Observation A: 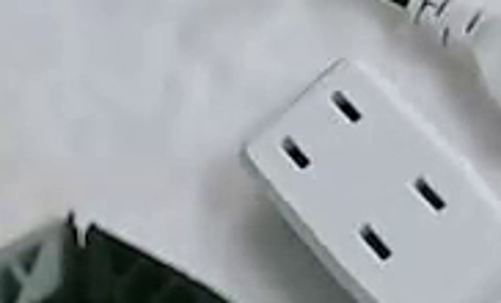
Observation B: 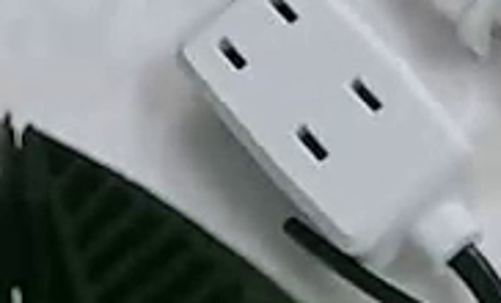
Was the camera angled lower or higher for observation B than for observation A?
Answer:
lower
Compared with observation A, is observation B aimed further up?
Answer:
no
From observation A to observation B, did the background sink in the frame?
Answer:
no
